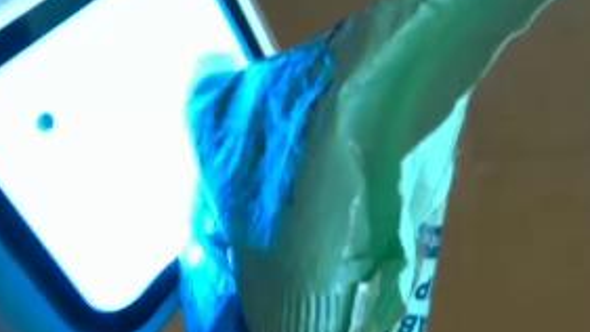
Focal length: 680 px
Point 72,3 vs point 513,320: is the first one farther from the camera? Return JSON.
=> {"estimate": false}
Is it point 30,45 or point 288,1 that's farther from the camera? Return JSON.
=> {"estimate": "point 288,1"}
Estimate depth: point 458,242. Report lengths in centimetres. Return JSON.
=> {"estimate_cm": 28.9}
Which sits in front relative to the camera, point 494,183 or point 13,24? Return JSON.
=> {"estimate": "point 13,24"}
How much distance lies between point 13,24 and point 288,1, point to point? Report lengths in centimetres. Return JSON.
=> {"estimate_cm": 13.6}
how far is point 458,242 from point 513,320 in real life
Report lengths in centimetres. Return JSON.
=> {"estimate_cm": 4.7}
